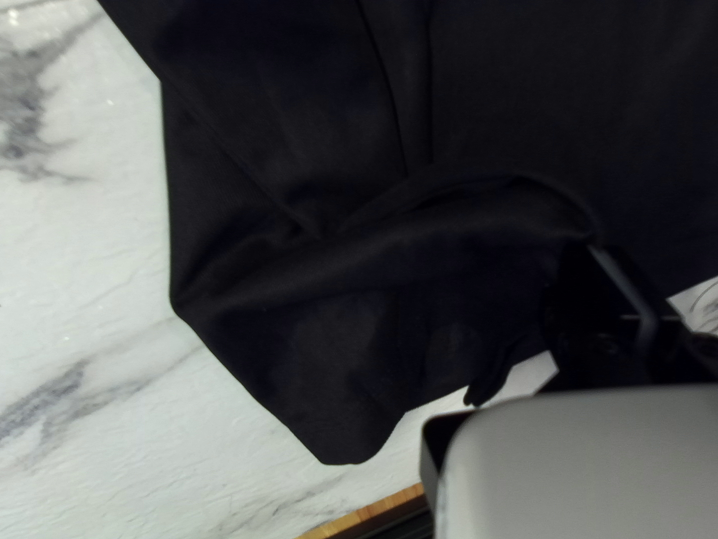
Give me the direct distance from the shirt at pixel (392, 240) to point (264, 340). In cm, please. A rough figure will do.
It's about 7 centimetres.

How far away does the shirt at pixel (392, 240) sit from the point where this was shot in cm? A rough figure will do.
It's roughly 19 centimetres from the lens.

distance from camera to point (674, 180) in cm? A rough figure will do.
25 centimetres, roughly.

How far is point (591, 158) from point (148, 472) in cm? A rough figure will do.
It comes to 25 centimetres.

How far off is point (117, 364) from whoever took this picture in cm? A rough figure will do.
22 centimetres.

